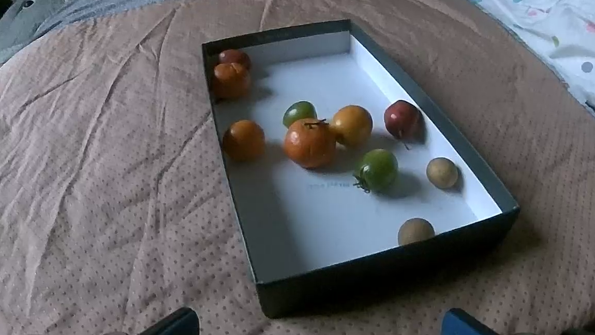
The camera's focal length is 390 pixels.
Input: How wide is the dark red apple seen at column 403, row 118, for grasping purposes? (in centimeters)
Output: 3.2 centimeters
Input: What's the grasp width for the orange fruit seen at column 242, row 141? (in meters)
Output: 0.035 meters
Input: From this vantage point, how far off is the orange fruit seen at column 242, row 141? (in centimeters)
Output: 29.8 centimeters
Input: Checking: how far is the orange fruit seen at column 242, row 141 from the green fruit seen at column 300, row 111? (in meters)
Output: 0.058 meters
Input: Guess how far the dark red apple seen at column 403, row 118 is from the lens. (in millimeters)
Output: 319 millimeters
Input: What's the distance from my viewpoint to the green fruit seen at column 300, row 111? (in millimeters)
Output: 321 millimeters
